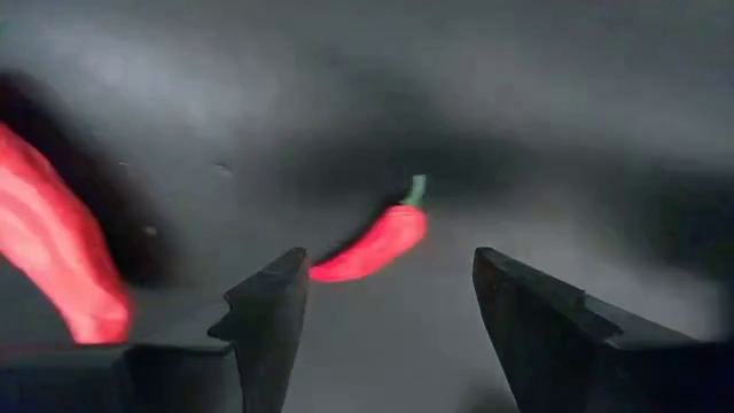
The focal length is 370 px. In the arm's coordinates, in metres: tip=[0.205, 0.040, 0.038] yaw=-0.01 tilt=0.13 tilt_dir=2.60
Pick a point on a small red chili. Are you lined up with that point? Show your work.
Small red chili: at (373, 243)
Going straight down, the gripper lands at: (403, 227)
Gap right in the image ≈ -0.012 m
Gap up in the image ≈ -0.007 m
Image right, in the arm's axes = (cos(yaw), sin(yaw)) = (cos(-0.01), sin(-0.01)) = (1.000, -0.010)
Image up, in the arm's axes = (-sin(yaw), cos(yaw)) = (0.010, 1.000)
Move = gap right * image right + gap up * image up = -0.012 * (1.000, -0.010) + (-0.007) * (0.010, 1.000) = (-0.012, -0.007) m
Goal = tip + move = (0.205, 0.040) + (-0.012, -0.007) = (0.193, 0.033) m
Distance to move = sqrt((-0.012)^2 + (-0.007)^2) = 0.014 m
Lined up (within 0.02 m)? 0.014 < 0.02, so yes
